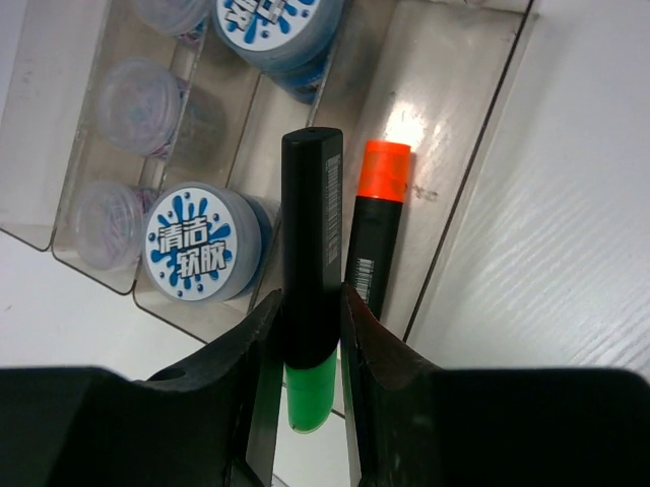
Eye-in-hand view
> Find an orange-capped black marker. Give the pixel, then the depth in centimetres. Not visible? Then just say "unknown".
(378,217), 22.3 cm
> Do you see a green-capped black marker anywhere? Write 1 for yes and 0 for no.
1
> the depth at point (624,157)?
19.9 cm.
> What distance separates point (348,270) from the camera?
23.1 cm.
